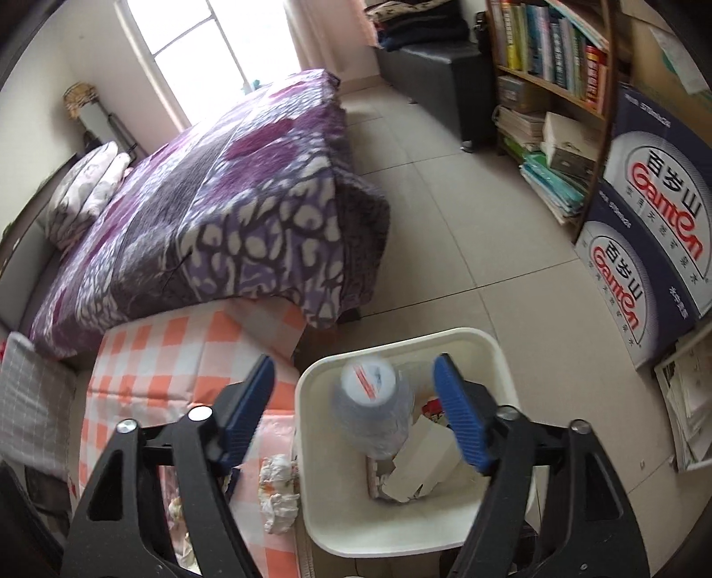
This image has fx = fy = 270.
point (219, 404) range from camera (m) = 0.081
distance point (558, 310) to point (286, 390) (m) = 0.572
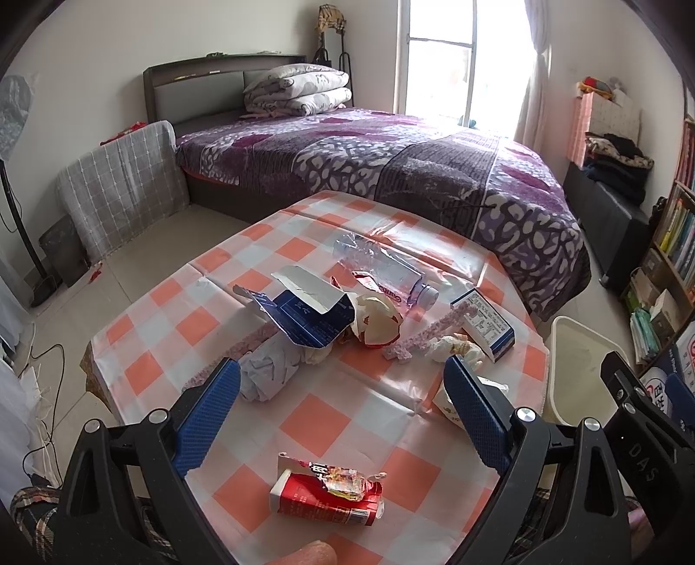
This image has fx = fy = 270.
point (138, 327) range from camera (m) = 0.332
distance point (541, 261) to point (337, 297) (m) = 0.472
